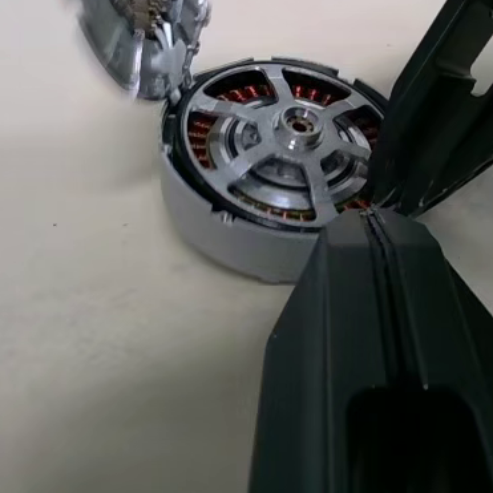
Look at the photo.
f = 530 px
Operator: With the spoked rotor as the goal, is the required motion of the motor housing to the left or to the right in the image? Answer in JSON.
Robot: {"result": "right"}
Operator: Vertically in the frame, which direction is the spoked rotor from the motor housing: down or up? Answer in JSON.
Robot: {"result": "up"}
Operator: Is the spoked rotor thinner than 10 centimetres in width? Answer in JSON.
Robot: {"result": true}
